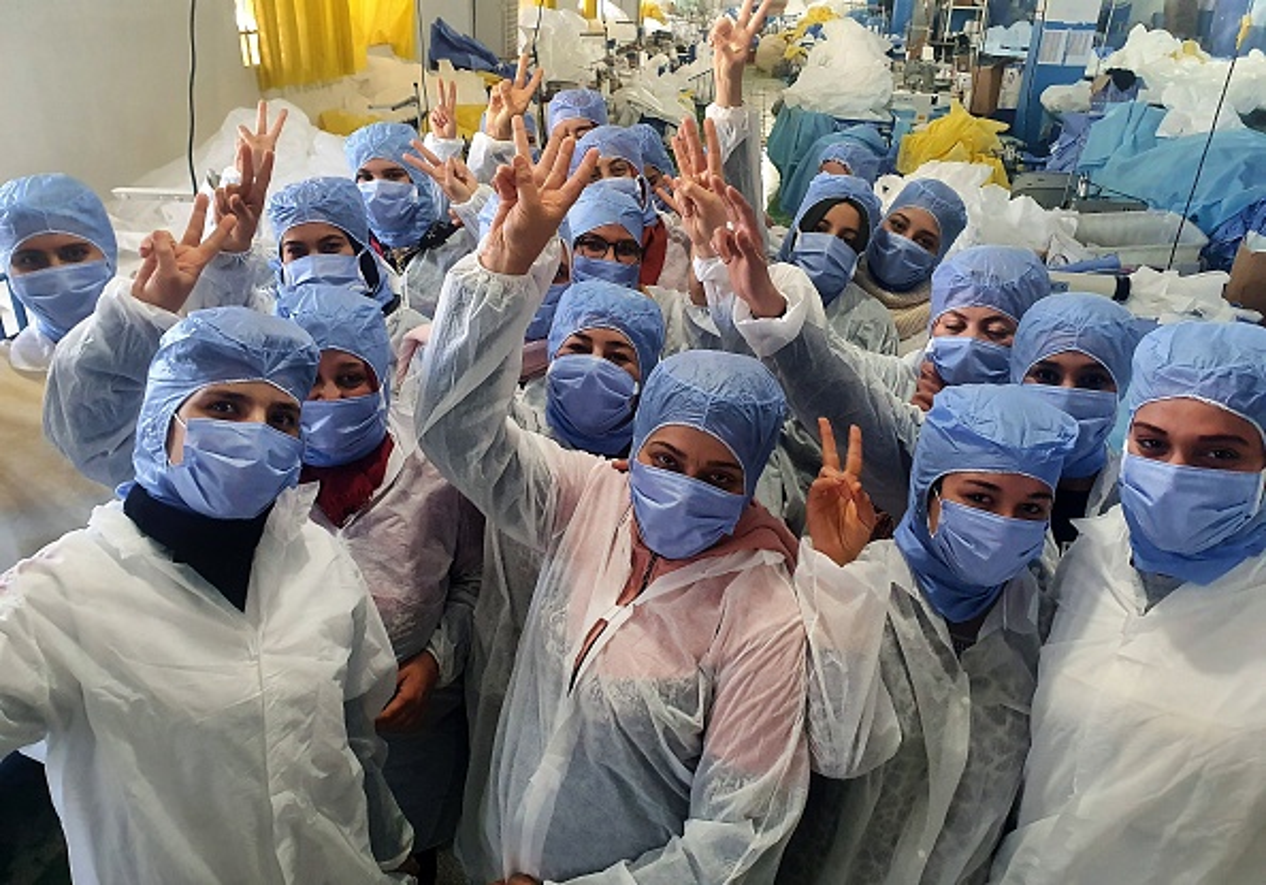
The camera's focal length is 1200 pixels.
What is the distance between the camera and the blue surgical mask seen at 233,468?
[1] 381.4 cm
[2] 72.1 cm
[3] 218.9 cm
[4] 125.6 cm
[4] 125.6 cm
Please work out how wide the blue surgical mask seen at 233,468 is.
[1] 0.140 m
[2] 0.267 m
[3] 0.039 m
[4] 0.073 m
[1] 0.140 m
